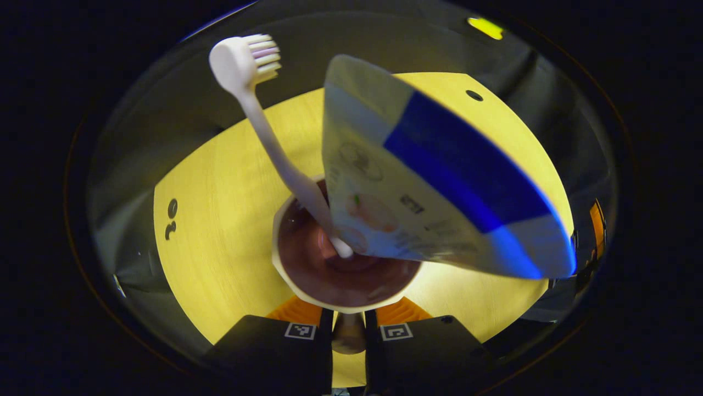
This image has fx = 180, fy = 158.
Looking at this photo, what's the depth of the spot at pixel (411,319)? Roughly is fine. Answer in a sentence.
Seen from the camera, the spot at pixel (411,319) lies at a depth of 7 centimetres.
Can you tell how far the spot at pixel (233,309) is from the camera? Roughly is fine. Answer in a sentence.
Along the camera's viewing axis, the spot at pixel (233,309) is 21 centimetres out.
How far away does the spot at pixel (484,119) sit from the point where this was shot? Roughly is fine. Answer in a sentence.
The range from the camera to the spot at pixel (484,119) is 28 centimetres.
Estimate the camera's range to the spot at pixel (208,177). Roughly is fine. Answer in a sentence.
The z-distance from the camera to the spot at pixel (208,177) is 28 centimetres.
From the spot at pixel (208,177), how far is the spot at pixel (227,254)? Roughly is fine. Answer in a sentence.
The segment joining the spot at pixel (208,177) and the spot at pixel (227,254) has a length of 19 centimetres.
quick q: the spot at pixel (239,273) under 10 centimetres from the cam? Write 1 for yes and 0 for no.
0
